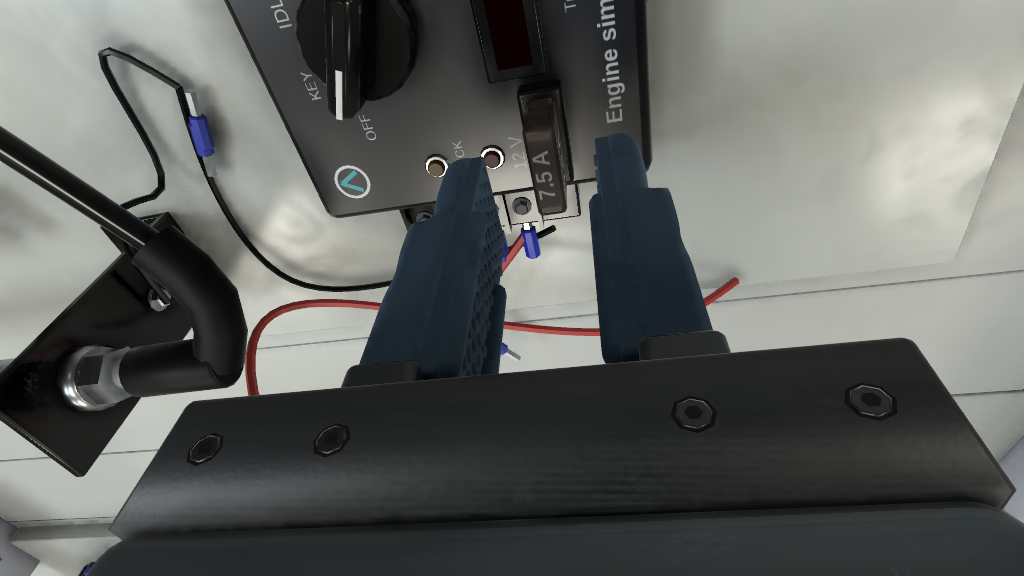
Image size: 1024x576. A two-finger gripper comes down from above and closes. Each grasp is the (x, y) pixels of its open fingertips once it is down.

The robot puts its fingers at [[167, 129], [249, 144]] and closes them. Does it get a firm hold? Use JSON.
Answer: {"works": true}

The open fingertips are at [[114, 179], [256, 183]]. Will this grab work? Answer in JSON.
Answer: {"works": true}

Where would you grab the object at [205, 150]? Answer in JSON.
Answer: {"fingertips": [[137, 195], [190, 73]]}

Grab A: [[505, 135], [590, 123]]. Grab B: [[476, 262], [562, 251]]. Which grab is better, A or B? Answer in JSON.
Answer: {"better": "A", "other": "misses"}

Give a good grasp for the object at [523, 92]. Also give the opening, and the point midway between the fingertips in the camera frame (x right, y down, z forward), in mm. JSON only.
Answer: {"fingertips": [[498, 147], [600, 126]], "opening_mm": 33, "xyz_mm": [12, -49, 176]}

